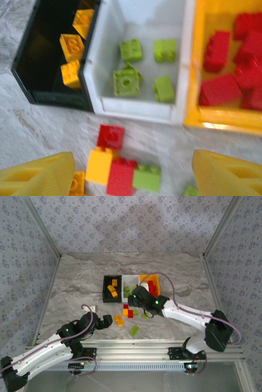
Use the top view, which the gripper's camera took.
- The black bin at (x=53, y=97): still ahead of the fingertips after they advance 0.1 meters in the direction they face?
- Yes
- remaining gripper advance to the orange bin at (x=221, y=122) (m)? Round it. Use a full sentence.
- Counting only the direction the gripper points, the orange bin at (x=221, y=122) is ahead of the jaw tips by 0.08 meters.
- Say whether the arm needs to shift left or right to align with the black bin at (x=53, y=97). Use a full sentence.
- To reach the black bin at (x=53, y=97), the hand has to go left.
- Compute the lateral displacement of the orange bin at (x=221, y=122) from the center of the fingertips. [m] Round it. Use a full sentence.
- The arm's lateral step to align the jaws with the orange bin at (x=221, y=122) is 0.10 meters right.
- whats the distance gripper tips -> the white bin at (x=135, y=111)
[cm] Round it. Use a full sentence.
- Measured from the fingertips, the white bin at (x=135, y=111) is 12 centimeters away.
